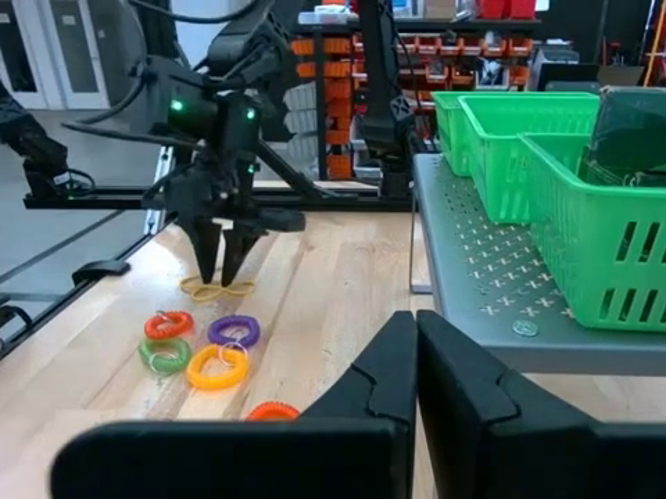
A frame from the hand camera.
Question: Depth of the surface at [346, 137] from the viewer in m? A rough figure will do.
Answer: 2.5 meters

Question: Estimate how far from the lens the surface at [397, 293] is. In m, please. A rough figure will do.
Answer: 0.5 meters

Question: How far does the surface at [332, 133] lie from the point of view of this shot in m? A rough figure will do.
Answer: 2.5 meters

